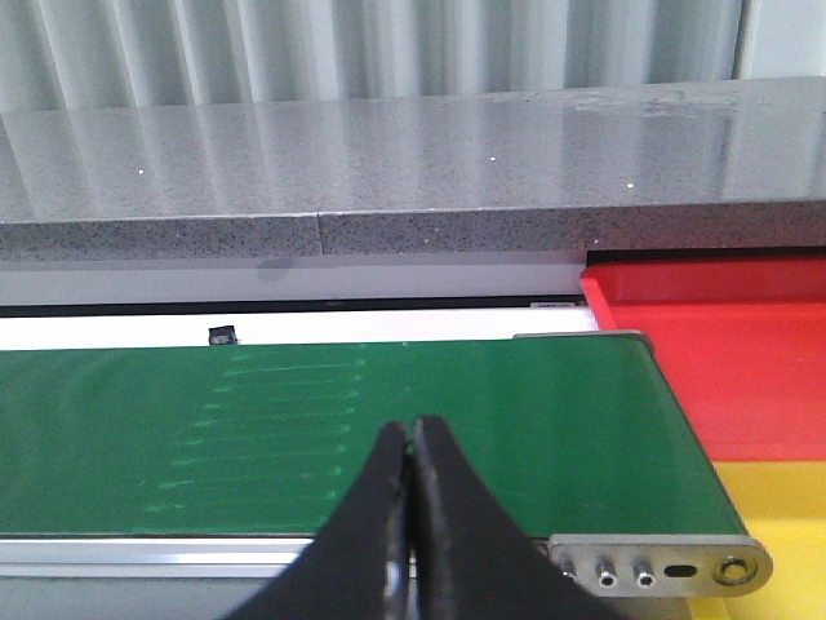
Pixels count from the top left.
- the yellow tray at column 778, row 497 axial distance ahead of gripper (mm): 173
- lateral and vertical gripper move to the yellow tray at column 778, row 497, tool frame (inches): 7.2 right; 5.5 down
